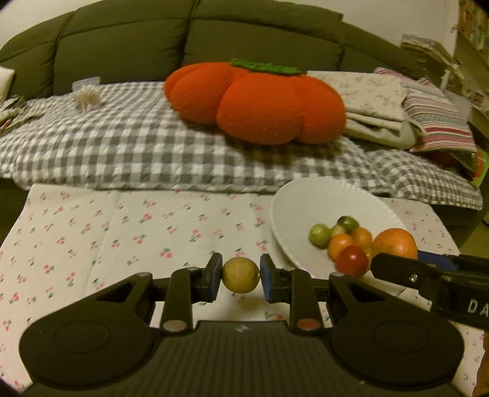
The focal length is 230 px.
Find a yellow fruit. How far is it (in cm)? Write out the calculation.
Position in the image: (240, 275)
Edges: (240, 256), (240, 294)
Size in pixels = 294 - 256 = 38 px
True size ≈ 2.6 cm
Distance from the camera = focal length × true size / size in pixels = 230 × 2.6 / 38 = 15.7 cm
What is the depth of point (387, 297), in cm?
6.6
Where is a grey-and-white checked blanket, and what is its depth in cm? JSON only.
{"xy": [122, 147], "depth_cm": 30.9}
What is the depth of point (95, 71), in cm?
60.0
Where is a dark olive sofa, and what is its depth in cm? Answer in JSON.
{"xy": [122, 40], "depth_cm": 57.6}
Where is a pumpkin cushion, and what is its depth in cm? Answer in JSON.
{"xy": [257, 104], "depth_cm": 29.5}
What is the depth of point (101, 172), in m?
0.296
